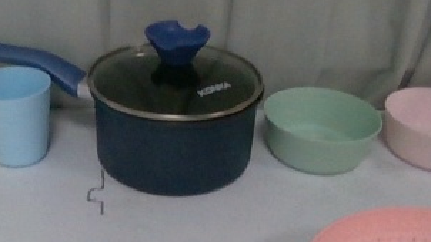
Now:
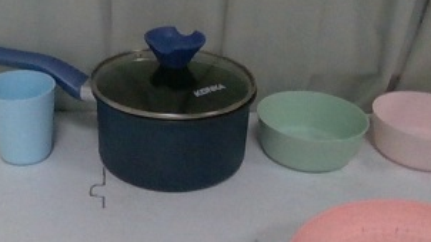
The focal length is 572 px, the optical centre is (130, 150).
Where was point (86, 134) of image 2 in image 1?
[84, 133]
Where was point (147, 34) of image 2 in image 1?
[148, 29]
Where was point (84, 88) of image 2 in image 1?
[82, 86]
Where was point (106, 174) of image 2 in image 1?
[105, 177]
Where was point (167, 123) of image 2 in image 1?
[169, 124]
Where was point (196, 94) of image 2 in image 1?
[200, 94]
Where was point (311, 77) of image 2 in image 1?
[321, 73]
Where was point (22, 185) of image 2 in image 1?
[16, 189]
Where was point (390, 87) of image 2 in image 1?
[403, 82]
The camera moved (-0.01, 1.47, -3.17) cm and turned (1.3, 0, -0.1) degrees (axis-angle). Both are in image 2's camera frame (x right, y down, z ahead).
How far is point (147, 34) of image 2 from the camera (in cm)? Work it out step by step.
Same point in image 1: (148, 29)
Lens distortion: small
Corrected for the turn = (148, 29) rotated by (-1.3, 0, 0.1) degrees = (148, 43)
Parallax in y = 43 - 34 = 9 px, too small to triangulate
Depth by eye ≈ 56.7 cm
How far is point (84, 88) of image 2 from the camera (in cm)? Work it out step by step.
Same point in image 1: (82, 86)
Lens distortion: small
Corrected for the turn = (82, 86) rotated by (-1.3, 0, 0.1) degrees = (82, 99)
Parallax in y = 99 - 88 = 11 px
Pixels from centre = 99 - 150 = -51 px
Depth = (focal length · move down - pixels from centre · move ahead) / parallax = (572 · 1.47 - (-51) · (-3.17)) / 11 = (840.84 - 161.67) / 11 = 679.17 / 11 = 61.7 cm
